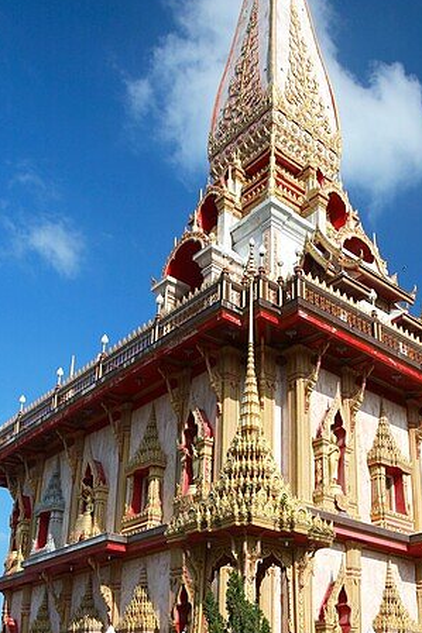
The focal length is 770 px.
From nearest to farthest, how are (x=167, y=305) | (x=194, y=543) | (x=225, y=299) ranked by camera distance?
(x=194, y=543)
(x=225, y=299)
(x=167, y=305)

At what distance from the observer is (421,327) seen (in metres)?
28.8

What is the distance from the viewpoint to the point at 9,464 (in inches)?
1223

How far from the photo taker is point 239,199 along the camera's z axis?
94.2 ft

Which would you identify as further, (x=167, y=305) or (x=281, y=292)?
(x=167, y=305)

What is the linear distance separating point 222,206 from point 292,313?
31.3ft

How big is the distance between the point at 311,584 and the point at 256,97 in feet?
66.5

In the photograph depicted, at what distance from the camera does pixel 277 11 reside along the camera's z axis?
3431 centimetres

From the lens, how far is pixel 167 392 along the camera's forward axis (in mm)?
22818

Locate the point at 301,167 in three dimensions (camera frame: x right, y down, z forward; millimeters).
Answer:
(3314, -5177, 29432)

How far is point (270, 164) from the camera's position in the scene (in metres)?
28.3

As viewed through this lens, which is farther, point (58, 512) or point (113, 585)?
point (58, 512)

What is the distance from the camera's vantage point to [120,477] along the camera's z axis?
23.6 m

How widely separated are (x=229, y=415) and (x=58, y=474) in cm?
1035

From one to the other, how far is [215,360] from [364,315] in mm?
4481

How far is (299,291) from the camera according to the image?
65.5ft

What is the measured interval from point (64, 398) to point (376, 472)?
11487 millimetres

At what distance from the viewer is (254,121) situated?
30935 millimetres

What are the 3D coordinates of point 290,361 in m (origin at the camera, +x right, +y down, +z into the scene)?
(2.13, 1.24, 20.75)

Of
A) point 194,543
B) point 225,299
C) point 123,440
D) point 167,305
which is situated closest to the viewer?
point 194,543

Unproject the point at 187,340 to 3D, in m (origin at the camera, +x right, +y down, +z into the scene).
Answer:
(-0.61, 0.69, 20.65)

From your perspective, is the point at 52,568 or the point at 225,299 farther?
the point at 52,568

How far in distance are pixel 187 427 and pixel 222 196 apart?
32.9 ft
